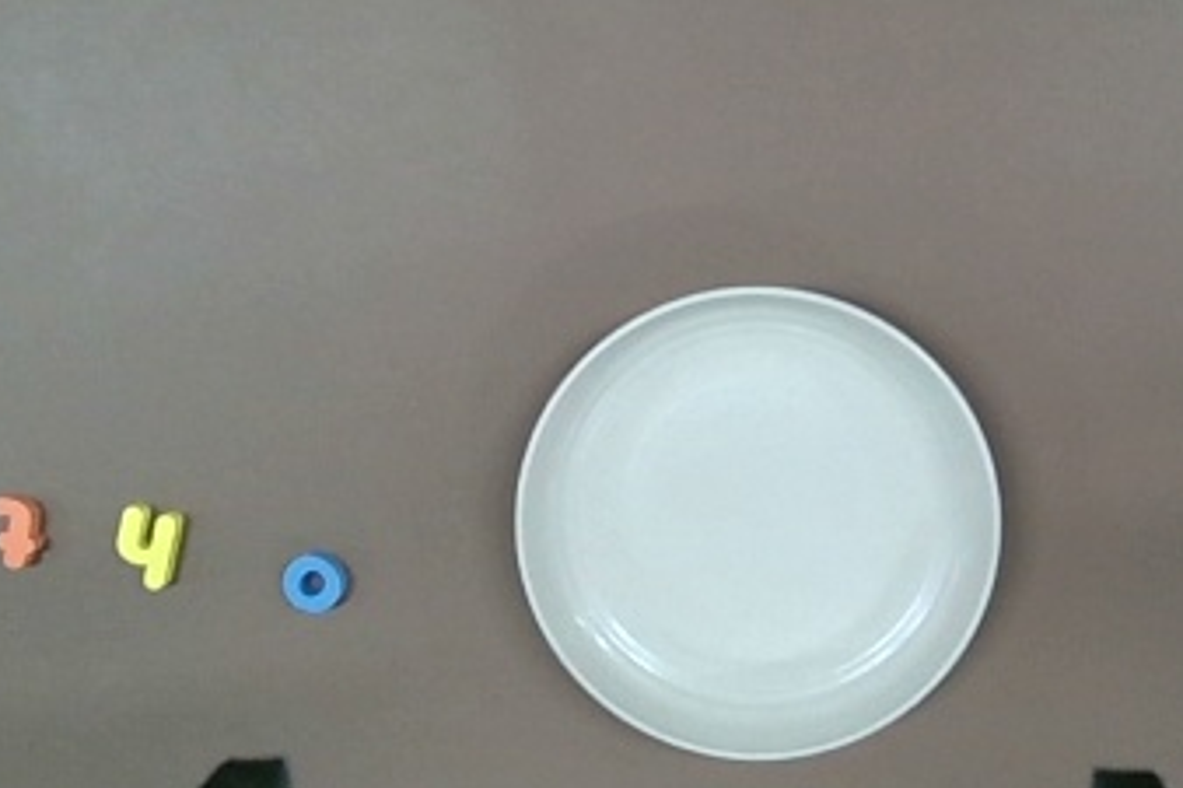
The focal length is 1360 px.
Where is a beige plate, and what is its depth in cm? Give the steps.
Location: (757, 523)
Endpoints: (516, 525), (1002, 525)
Span in pixels = 1002 - 516 = 486 px
Real span: about 19.9 cm
Distance from the camera = focal length * real span / span in pixels = 1360 * 19.9 / 486 = 55.7 cm
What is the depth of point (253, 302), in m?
0.57
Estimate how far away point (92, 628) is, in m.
0.58
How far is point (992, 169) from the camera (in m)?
0.56
